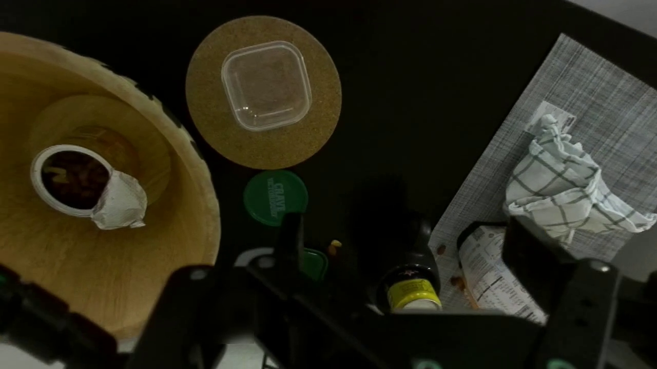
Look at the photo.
For this image, determine the depth of the yellow-topped can at (413, 294).
around 0.418 m
How far from the camera would you say point (140, 214) is?
around 0.417 m
Point (297, 229) is less than 0.1 m from camera, true?
no
Please report the distance between the lens and point (78, 60).
around 0.279 m
